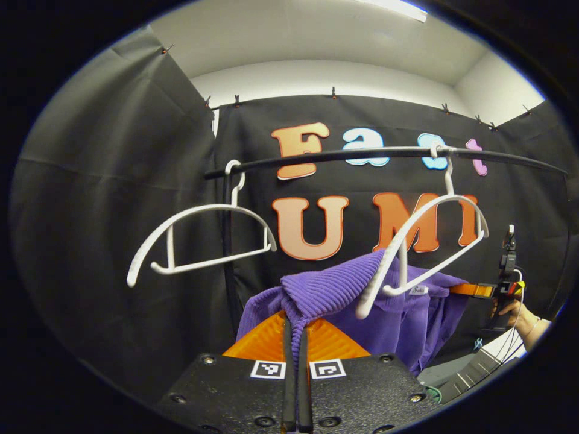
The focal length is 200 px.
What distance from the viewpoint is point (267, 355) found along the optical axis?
77 mm

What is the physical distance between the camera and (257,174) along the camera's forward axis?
819 mm

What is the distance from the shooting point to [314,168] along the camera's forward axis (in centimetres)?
77.6

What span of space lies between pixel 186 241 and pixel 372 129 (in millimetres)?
981

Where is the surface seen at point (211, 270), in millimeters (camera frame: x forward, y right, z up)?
(701, -311, -240)

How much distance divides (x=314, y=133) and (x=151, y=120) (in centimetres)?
69.0

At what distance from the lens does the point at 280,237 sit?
79.0cm

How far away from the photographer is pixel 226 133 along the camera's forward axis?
0.893m

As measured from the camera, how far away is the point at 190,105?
628 mm

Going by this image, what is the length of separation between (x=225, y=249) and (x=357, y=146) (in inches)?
30.44

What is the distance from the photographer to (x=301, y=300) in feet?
0.388

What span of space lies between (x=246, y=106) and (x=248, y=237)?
0.824 m

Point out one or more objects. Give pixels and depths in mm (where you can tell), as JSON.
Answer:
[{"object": "purple garment", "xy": [386, 313]}, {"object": "empty hanger", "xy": [200, 243]}, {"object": "dark rail", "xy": [380, 153], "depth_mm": 237}]

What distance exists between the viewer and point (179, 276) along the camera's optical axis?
50.7cm

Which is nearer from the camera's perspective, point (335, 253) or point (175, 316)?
point (175, 316)

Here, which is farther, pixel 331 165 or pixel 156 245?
pixel 331 165

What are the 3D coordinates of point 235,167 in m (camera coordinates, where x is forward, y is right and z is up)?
(0.305, -0.091, 0.094)
